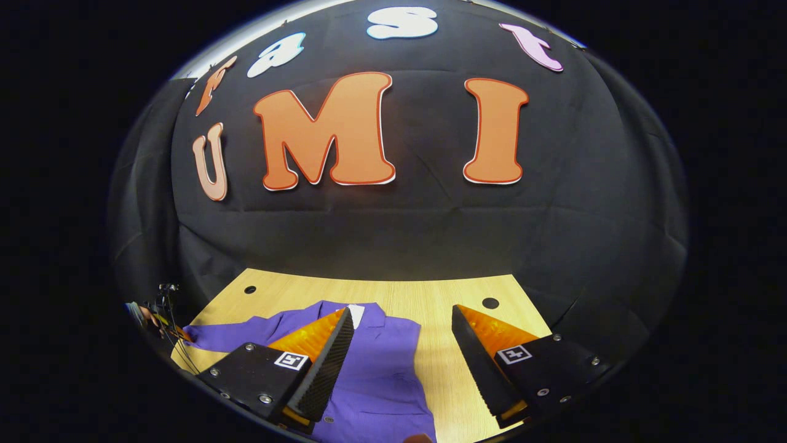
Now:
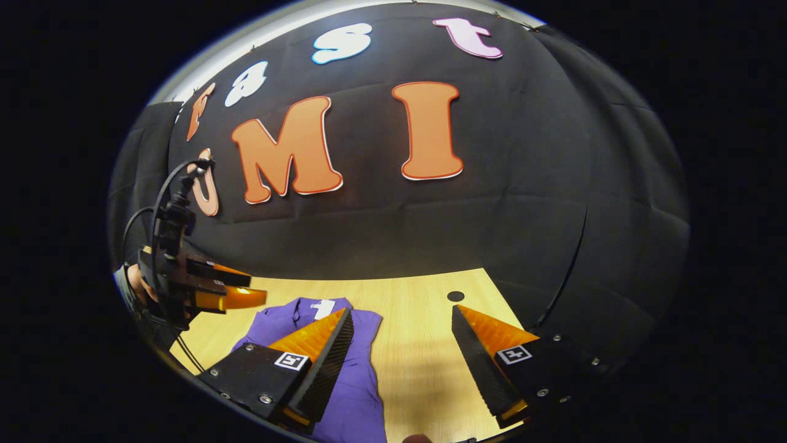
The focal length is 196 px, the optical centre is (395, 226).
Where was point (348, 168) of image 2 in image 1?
[402, 160]
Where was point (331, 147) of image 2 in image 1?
[386, 132]
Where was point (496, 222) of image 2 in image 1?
[536, 232]
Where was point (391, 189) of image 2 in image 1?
[445, 189]
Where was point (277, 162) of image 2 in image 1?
[312, 142]
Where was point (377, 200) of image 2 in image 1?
[429, 200]
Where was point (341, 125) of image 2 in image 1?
[400, 109]
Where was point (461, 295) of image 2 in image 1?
[496, 302]
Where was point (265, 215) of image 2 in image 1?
[286, 205]
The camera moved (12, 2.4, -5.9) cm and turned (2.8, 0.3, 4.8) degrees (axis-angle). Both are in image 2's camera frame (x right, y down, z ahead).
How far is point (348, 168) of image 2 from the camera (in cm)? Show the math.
In image 1: (402, 160)
Lens distortion: too large to triangulate
Depth by eye: about 46.6 cm
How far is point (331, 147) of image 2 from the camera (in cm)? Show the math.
In image 1: (386, 132)
Lens distortion: too large to triangulate
Depth by eye: about 43.2 cm
